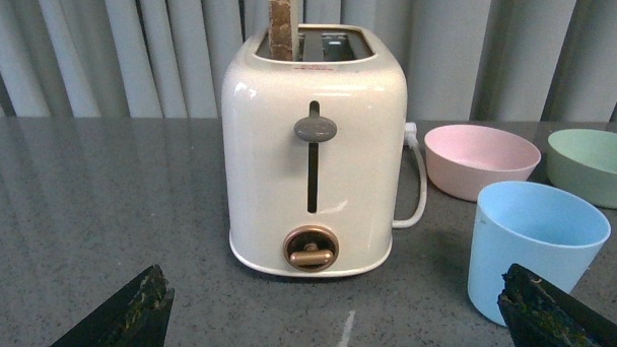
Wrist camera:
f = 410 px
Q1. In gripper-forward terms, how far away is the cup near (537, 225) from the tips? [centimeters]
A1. Approximately 15.9 centimeters.

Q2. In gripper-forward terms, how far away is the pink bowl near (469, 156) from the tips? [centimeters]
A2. Approximately 35.5 centimeters.

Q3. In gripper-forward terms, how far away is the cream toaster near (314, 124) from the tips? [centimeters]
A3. Approximately 12.9 centimeters.

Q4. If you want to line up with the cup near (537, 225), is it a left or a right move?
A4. Right.

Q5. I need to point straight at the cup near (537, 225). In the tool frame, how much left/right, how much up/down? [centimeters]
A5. Right 16.9 centimeters, then down 10.1 centimeters.

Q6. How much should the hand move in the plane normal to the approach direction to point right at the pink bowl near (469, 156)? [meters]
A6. Right 0.203 meters, then down 0.141 meters.

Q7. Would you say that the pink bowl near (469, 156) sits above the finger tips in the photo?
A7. Yes.

